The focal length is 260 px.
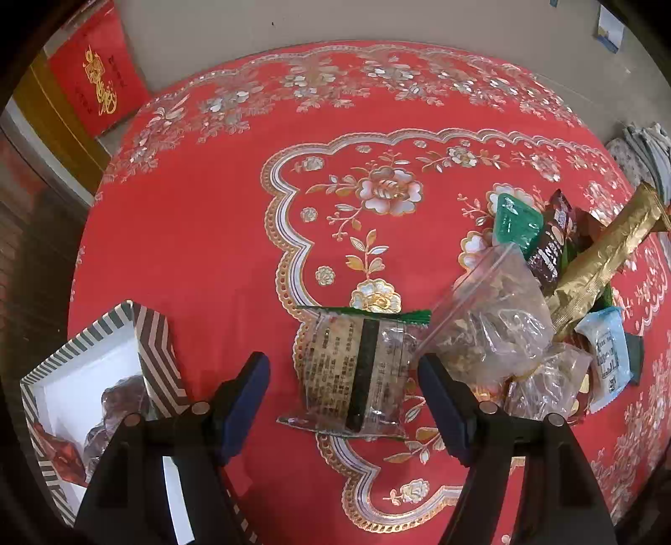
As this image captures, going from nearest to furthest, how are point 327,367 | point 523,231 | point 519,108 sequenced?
point 327,367, point 523,231, point 519,108

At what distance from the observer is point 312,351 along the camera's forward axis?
11.4 centimetres

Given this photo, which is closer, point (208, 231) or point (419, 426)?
point (419, 426)

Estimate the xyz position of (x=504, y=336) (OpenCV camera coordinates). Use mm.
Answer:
(75, 22, 100)

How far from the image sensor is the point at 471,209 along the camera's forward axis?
16.5cm

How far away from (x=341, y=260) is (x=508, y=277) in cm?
9.5

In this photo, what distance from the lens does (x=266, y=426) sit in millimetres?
120

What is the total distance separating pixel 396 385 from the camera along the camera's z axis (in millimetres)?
105

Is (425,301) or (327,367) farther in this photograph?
(425,301)

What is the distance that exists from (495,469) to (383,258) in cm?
12.4

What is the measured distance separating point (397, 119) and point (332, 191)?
112mm

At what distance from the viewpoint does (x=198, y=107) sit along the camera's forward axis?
21.9 centimetres

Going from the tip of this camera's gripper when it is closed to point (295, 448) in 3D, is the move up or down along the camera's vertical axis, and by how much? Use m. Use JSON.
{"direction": "down", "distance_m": 0.050}

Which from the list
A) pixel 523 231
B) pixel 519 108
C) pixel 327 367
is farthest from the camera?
pixel 519 108

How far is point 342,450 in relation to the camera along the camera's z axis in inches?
4.56

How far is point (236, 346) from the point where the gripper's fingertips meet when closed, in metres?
0.059

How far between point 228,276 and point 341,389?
96 millimetres

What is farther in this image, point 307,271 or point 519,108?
point 519,108

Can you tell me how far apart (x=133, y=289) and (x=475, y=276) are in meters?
0.228

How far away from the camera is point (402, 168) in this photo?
176 mm

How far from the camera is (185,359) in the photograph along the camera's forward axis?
0.130 metres

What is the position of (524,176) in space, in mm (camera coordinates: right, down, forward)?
(174, -107, 182)

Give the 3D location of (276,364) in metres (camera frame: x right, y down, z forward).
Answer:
(-0.035, 0.041, 0.131)

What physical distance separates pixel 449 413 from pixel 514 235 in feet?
0.415

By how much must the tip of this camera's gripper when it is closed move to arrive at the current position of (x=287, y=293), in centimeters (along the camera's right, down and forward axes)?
(-3.0, -3.2, 1.3)

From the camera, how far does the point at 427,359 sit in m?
0.102

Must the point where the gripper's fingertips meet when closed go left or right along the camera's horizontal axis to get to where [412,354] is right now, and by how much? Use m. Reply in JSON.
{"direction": "right", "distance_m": 0.032}
